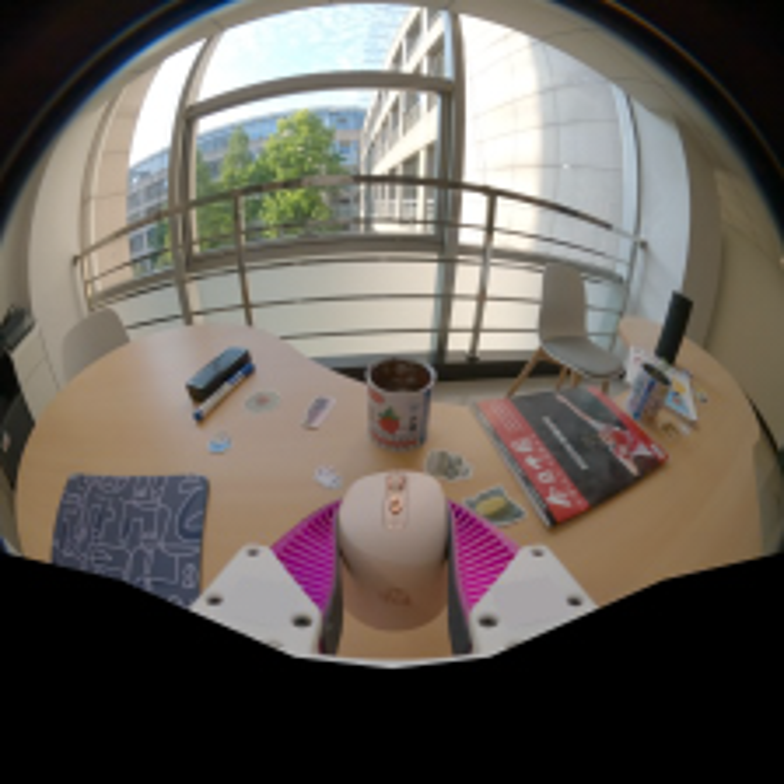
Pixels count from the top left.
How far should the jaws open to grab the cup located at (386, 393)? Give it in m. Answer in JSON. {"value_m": 0.067}
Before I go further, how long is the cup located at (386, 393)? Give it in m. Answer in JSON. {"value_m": 0.098}
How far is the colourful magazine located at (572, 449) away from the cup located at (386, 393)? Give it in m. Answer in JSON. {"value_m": 0.254}
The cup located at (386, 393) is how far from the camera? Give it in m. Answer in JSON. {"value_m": 0.311}
